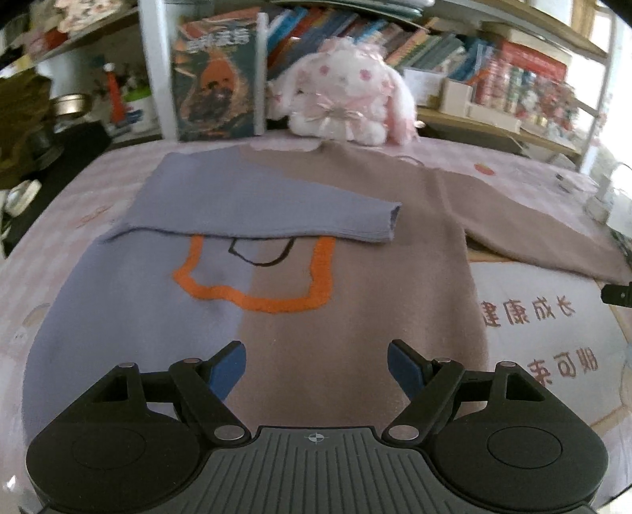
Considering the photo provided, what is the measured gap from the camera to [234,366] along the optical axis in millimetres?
111

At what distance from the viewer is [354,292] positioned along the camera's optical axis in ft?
0.742

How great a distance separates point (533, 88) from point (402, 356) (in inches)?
26.84

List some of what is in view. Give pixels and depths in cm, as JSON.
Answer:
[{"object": "plush rabbit", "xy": [341, 98], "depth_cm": 40.1}, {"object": "pink mat", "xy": [536, 190], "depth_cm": 38.7}, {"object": "sweater", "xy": [277, 246], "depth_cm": 26.3}]

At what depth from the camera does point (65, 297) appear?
211 mm

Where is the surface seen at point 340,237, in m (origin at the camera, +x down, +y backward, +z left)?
(-0.017, -0.270, -0.022)

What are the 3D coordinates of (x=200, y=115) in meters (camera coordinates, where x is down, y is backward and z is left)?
(-0.249, -0.451, 0.201)

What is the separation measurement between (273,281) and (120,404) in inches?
6.90

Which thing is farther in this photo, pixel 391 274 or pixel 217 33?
pixel 217 33

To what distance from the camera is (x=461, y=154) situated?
0.454 meters

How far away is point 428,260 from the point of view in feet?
0.819

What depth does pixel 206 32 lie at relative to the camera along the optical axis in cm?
37.1

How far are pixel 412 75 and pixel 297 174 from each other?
1.123 ft

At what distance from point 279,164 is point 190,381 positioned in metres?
0.341

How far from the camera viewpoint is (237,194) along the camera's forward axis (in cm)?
32.4

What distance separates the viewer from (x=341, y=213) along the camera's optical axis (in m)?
0.281

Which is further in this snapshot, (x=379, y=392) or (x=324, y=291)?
(x=324, y=291)

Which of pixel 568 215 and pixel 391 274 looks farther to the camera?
pixel 568 215
